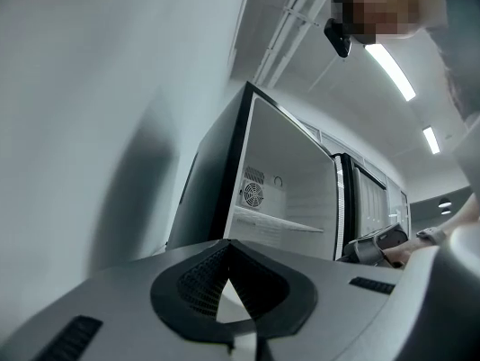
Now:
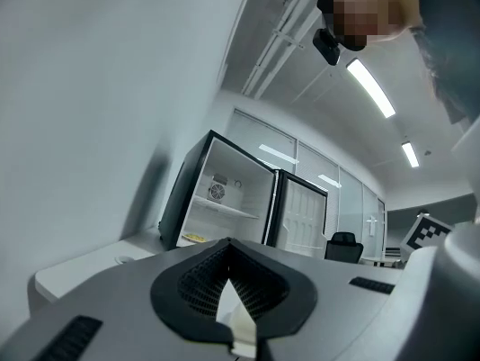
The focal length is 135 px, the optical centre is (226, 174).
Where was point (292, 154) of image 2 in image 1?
hidden
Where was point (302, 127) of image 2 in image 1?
[322, 117]
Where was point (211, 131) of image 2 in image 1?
[249, 85]
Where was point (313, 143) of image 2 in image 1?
[335, 134]
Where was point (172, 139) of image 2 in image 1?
[178, 115]
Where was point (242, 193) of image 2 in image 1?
[285, 194]
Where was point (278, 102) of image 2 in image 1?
[293, 91]
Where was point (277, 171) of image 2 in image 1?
[338, 157]
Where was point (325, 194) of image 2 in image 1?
[383, 187]
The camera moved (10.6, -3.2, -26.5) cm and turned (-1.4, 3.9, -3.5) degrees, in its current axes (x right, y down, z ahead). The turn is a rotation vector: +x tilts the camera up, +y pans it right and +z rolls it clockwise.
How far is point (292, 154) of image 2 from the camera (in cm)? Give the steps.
In image 1: hidden, so can't triangulate
Estimated depth ≈ 192.5 cm
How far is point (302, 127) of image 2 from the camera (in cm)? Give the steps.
In image 1: (322, 117)
Lens distortion: too large to triangulate
Estimated depth ≈ 213.1 cm
